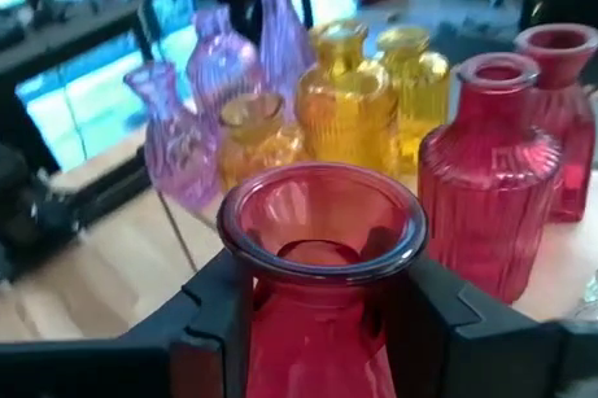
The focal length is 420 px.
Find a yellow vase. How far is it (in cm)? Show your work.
Position in the image: (345, 103)
Opposite edges: (296, 98), (393, 98)
Span in the image = 393 - 296 = 97 px
True span ≈ 5.7 cm
Depth = focal length · true span / span in the image = 420 · 5.7 / 97 = 24.7 cm
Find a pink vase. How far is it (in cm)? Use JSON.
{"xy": [322, 222], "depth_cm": 11.0}
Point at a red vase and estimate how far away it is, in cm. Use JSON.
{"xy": [489, 157], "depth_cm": 17.6}
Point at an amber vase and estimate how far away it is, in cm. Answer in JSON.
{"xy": [261, 144], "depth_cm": 22.2}
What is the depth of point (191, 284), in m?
0.08
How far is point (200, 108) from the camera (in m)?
0.33
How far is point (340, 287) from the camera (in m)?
0.08
